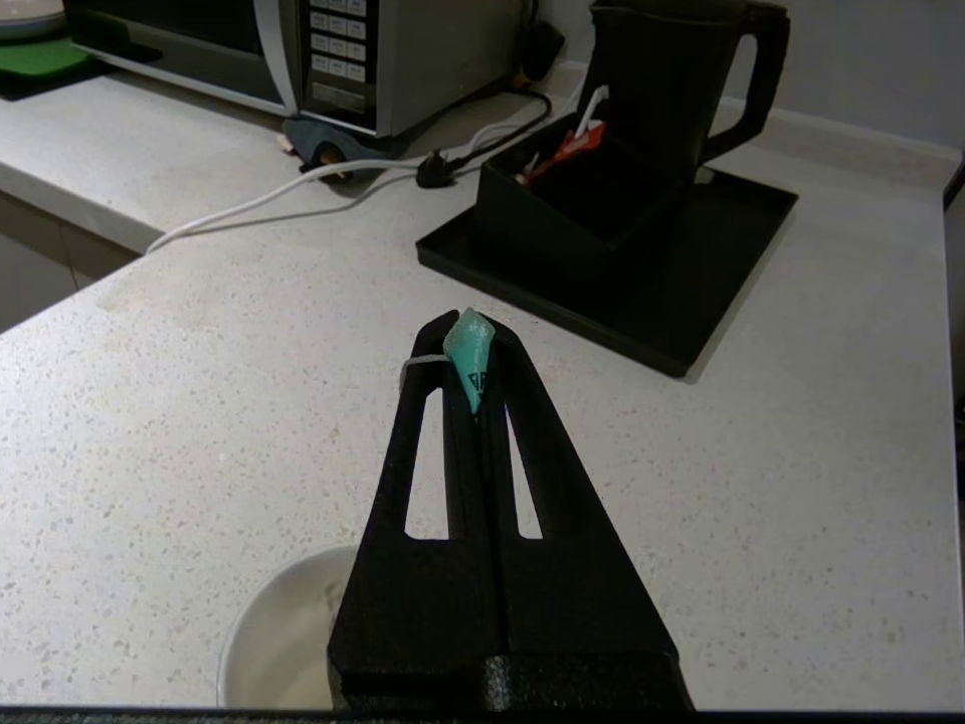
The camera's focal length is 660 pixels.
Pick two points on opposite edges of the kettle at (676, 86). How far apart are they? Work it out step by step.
True size ≈ 18.3 cm
Opposite edges: (587, 75), (773, 98)
Size in pixels = √((773 − 587)² + (98 − 75)²) = 187 px
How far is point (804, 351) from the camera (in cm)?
51.0
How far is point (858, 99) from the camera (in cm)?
75.6
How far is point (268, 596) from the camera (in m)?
0.23
